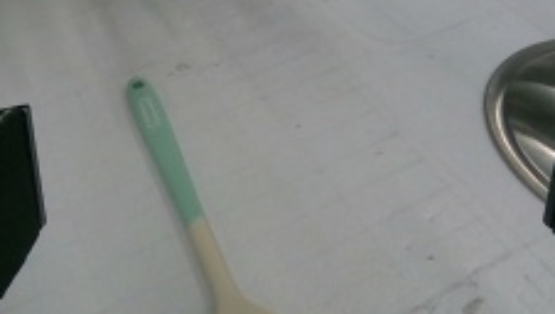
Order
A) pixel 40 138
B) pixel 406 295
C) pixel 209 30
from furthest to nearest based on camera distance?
pixel 209 30 → pixel 40 138 → pixel 406 295

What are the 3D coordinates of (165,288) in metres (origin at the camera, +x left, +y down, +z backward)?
(0.048, 0.056, -0.232)

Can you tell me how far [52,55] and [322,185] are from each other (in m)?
0.194

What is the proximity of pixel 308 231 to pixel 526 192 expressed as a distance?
0.347 feet

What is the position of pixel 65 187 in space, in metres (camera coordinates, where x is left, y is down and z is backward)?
(0.107, 0.015, -0.264)

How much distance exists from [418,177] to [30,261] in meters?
0.187

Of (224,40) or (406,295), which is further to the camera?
(224,40)

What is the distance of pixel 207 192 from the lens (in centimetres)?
26.3

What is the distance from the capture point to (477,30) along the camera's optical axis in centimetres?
34.0

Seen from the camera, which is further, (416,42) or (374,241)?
(416,42)

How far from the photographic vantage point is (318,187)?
0.871ft

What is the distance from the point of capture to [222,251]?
0.243 meters

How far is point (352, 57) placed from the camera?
1.064 feet

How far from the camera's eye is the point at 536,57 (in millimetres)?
319

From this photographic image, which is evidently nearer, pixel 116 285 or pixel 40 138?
pixel 116 285

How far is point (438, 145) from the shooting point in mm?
282

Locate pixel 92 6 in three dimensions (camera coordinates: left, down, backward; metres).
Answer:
(0.132, -0.107, -0.361)

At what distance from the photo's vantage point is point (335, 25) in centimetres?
34.4

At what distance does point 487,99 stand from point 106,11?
0.822ft

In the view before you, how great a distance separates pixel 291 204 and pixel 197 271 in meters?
0.054

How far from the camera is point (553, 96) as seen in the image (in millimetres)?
297

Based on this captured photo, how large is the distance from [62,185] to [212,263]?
0.297ft

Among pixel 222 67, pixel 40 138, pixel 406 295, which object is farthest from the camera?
pixel 222 67
